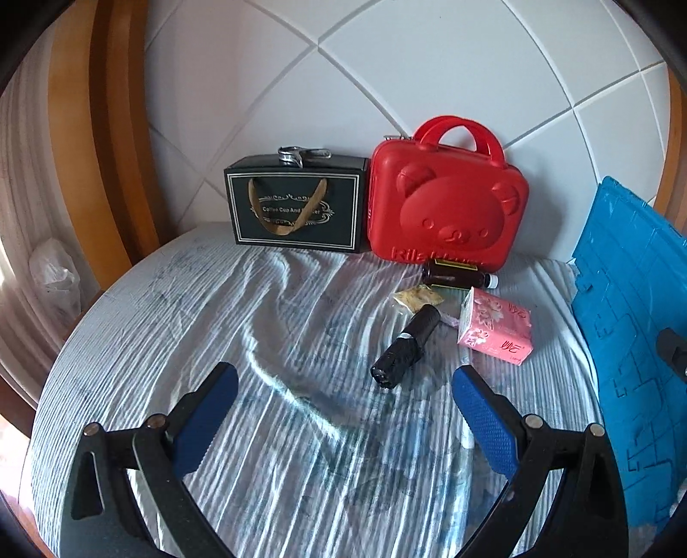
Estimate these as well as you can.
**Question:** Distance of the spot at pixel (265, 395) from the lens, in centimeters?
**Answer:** roughly 30.0 centimeters

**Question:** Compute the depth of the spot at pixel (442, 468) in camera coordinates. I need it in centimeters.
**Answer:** roughly 23.3 centimeters

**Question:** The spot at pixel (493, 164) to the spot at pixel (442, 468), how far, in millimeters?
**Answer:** roughly 454 millimeters

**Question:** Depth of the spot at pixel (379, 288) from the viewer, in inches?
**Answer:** roughly 18.0 inches

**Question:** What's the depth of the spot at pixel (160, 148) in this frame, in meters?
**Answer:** roughly 0.507 meters

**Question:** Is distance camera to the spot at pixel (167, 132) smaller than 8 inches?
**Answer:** no

